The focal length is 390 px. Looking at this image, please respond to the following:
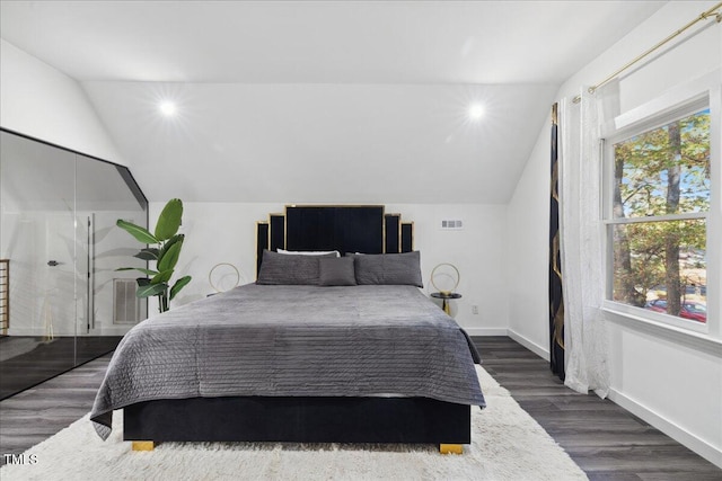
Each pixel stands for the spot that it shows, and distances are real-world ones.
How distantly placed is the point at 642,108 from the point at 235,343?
2919 mm

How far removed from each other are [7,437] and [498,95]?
4.48 metres

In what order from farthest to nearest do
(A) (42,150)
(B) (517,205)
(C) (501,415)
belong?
(B) (517,205) > (A) (42,150) > (C) (501,415)

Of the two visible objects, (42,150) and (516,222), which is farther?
(516,222)

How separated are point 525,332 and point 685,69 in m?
2.84

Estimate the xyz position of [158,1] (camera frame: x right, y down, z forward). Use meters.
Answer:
(-1.24, -1.46, 2.39)

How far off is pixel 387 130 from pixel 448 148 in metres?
0.71

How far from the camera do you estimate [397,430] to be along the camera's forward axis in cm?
205

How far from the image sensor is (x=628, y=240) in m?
2.84

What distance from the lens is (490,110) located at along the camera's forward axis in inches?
154

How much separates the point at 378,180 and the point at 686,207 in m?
2.88

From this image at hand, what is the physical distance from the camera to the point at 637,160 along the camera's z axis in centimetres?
277

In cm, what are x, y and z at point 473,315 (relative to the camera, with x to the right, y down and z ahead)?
(137, 93, 477)

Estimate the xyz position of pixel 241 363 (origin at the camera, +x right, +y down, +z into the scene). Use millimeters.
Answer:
(-622, 642, 2037)

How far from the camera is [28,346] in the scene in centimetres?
303

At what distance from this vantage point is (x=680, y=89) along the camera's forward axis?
88.7 inches

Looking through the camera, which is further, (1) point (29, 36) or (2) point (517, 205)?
(2) point (517, 205)

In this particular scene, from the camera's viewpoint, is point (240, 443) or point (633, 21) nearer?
point (240, 443)

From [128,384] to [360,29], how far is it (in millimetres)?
2609

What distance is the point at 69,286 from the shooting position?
11.4 ft

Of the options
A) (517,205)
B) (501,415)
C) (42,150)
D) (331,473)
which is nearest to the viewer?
(331,473)

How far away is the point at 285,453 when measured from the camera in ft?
6.75

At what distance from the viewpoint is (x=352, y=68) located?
334cm
